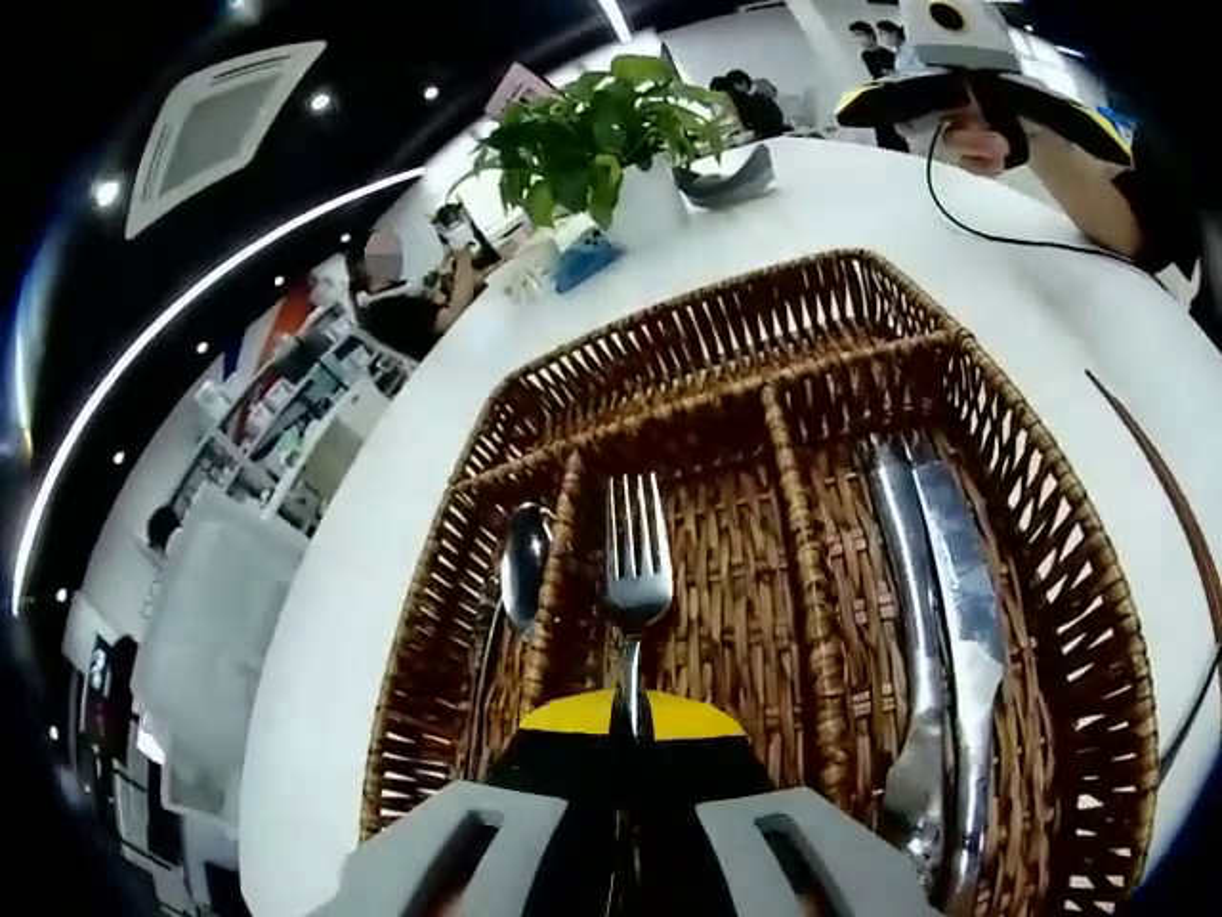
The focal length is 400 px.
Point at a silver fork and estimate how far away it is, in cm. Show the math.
Position in the image: (638, 545)
Edges: (608, 607), (667, 607)
Size in pixels = 667 - 608 = 59 px
True size ~ 2.0 cm
Distance = focal length * true size / size in pixels = 400 * 2.0 / 59 = 13.6 cm
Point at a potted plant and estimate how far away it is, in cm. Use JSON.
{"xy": [558, 170], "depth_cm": 36.9}
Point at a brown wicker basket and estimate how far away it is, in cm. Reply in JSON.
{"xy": [739, 390], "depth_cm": 14.0}
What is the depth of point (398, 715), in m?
0.131
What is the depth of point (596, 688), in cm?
13.7
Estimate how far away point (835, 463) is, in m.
0.149
